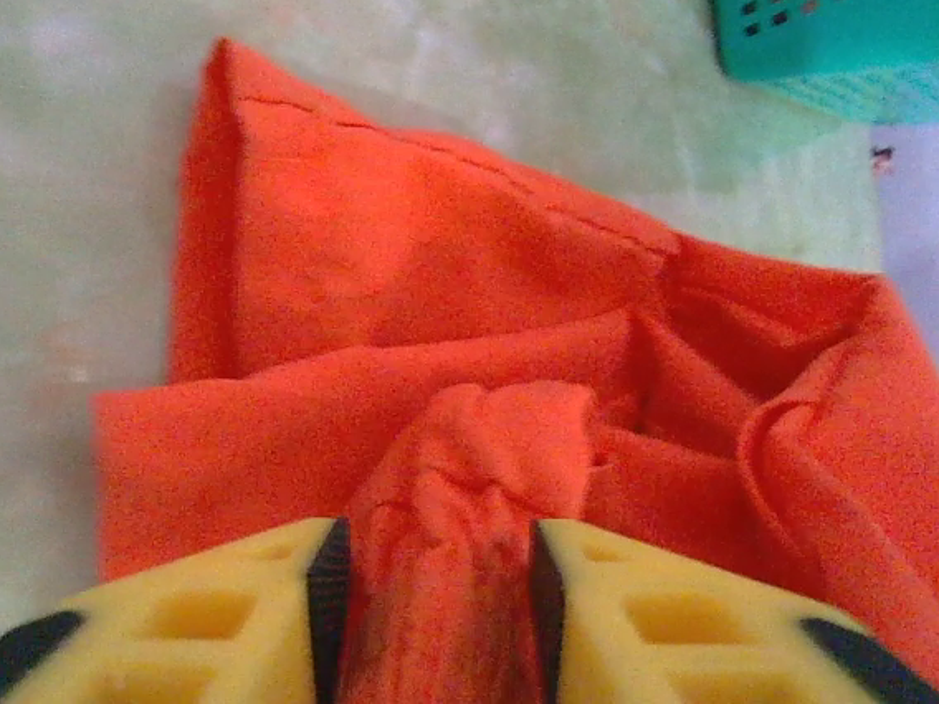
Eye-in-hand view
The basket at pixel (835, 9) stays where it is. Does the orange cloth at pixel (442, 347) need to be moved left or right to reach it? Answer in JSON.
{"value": "right"}
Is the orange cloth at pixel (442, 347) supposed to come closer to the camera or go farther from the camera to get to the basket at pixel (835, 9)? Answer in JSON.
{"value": "farther"}
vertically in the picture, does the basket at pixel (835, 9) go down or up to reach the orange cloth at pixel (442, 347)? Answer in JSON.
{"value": "down"}
